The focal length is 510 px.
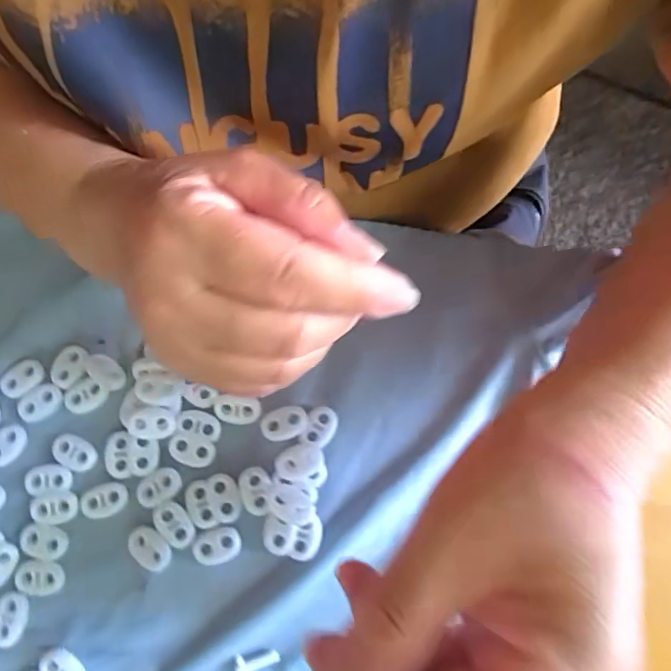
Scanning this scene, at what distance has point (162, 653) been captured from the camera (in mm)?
203

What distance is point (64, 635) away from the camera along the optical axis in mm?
200

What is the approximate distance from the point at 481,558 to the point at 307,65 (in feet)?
0.583

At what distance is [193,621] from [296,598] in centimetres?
4.7

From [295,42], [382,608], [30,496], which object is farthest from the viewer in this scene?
[30,496]

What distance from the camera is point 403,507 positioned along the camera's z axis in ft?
0.779

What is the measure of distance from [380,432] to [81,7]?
21.0 centimetres

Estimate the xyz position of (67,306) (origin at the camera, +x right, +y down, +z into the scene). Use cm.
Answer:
(-13.9, -1.4, 24.3)

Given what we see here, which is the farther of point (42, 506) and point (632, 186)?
point (632, 186)

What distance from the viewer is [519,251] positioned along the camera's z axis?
0.946 ft

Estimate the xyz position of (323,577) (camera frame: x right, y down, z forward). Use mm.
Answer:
(-7, 111, 221)

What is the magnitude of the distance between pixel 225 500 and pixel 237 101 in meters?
0.171

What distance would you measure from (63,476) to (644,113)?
1095mm

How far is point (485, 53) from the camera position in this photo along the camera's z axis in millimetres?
202

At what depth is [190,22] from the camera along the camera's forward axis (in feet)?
0.609

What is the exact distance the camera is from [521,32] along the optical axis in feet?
0.648

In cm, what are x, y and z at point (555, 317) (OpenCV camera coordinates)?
(10.4, -0.6, 27.1)

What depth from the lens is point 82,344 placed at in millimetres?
241

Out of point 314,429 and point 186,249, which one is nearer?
point 186,249

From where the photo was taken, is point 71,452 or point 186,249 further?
point 71,452

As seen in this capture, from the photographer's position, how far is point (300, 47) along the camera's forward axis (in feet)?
0.636

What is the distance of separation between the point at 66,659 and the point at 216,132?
0.786 ft

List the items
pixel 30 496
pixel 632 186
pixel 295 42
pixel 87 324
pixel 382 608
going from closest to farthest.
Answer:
pixel 382 608 < pixel 295 42 < pixel 30 496 < pixel 87 324 < pixel 632 186
